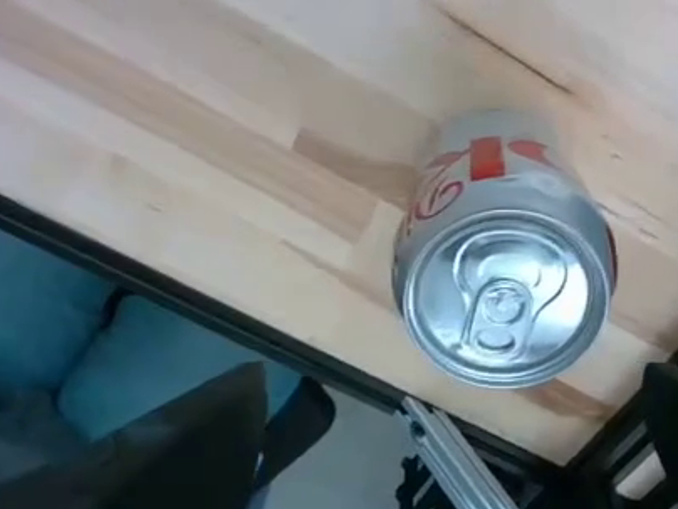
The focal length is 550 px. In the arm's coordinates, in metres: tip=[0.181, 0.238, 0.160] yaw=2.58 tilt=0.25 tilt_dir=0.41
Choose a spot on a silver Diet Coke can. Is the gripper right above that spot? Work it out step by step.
Silver Diet Coke can: pixel (507, 294)
Going straight down, the gripper lands at: (478, 273)
Gap right in the image ~ 0.008 m
Gap up in the image ~ -0.005 m
Image right, in the arm's axes = (cos(yaw), sin(yaw)) = (cos(2.58), sin(2.58)) = (-0.846, 0.533)
Image up, in the arm's axes = (-sin(yaw), cos(yaw)) = (-0.533, -0.846)
Move = gap right * image right + gap up * image up = 0.008 * (-0.846, 0.533) + (-0.005) * (-0.533, -0.846) = (-0.004, 0.008) m
Target = tip + move = (0.181, 0.238) + (-0.004, 0.008) = (0.177, 0.246) m
Distance to move = sqrt((-0.004)**2 + 0.008**2) = 0.009 m
Lined up (within 0.02 m)? 0.009 < 0.02, so yes
